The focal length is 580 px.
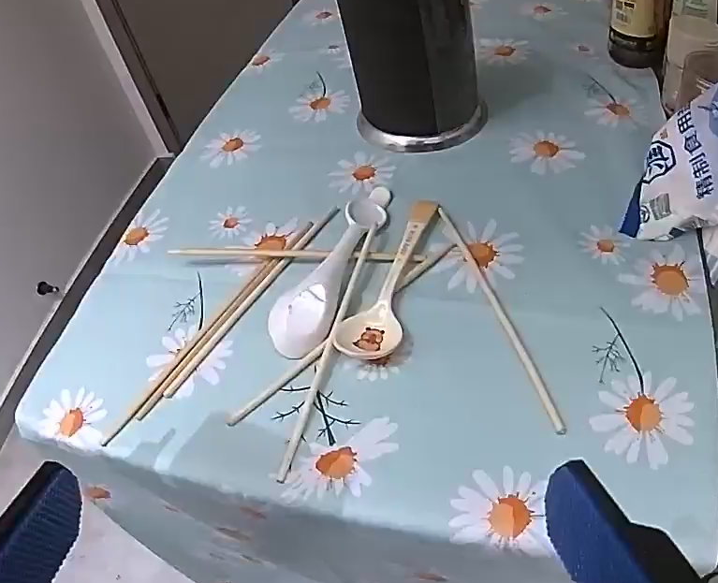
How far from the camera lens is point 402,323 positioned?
366 millimetres

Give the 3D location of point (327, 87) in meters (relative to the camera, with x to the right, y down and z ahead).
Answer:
(-0.031, -0.215, 0.581)

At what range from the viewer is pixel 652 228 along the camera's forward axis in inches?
14.51

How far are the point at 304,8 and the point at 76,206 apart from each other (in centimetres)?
130.0

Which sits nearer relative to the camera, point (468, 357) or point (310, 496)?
point (310, 496)

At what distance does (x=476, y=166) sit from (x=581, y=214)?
9.8 centimetres

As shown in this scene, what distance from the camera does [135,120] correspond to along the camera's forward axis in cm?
193.0

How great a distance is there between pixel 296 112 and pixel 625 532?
21.05 inches

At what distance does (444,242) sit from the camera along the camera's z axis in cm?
40.4

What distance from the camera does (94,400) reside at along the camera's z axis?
14.42 inches

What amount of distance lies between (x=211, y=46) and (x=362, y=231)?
152.8 cm

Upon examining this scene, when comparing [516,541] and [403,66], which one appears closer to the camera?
[516,541]

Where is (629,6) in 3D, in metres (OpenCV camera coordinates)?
(0.271, -0.280, 0.471)

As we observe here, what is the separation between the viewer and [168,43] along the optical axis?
1.68 metres

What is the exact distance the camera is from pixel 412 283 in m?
0.39

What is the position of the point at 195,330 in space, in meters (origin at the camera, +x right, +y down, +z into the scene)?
(-0.115, 0.028, 0.394)

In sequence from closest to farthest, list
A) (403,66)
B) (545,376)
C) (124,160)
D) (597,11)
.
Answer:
(545,376) < (403,66) < (597,11) < (124,160)

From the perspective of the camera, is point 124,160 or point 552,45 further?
point 124,160

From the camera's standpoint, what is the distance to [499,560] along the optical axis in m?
0.28

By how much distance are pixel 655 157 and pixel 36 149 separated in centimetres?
168.8

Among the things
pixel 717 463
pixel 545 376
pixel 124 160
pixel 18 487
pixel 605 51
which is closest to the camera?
pixel 717 463

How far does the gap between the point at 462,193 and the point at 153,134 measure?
6.105ft

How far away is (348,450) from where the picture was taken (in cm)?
31.4
